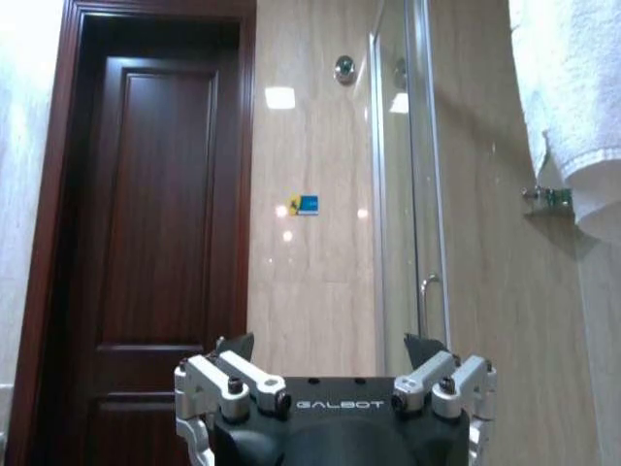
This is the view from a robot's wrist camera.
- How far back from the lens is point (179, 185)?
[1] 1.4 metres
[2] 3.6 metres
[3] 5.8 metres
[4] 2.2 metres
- 1
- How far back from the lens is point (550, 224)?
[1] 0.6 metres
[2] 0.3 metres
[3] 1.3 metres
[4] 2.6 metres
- 3
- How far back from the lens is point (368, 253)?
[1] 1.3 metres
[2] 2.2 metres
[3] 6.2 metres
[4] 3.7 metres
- 1
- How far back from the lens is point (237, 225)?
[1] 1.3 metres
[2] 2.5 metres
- 1
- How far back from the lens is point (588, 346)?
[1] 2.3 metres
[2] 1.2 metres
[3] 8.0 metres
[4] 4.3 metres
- 2
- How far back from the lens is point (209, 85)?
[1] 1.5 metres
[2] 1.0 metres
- 1
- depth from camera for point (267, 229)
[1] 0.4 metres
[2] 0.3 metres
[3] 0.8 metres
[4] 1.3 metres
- 4
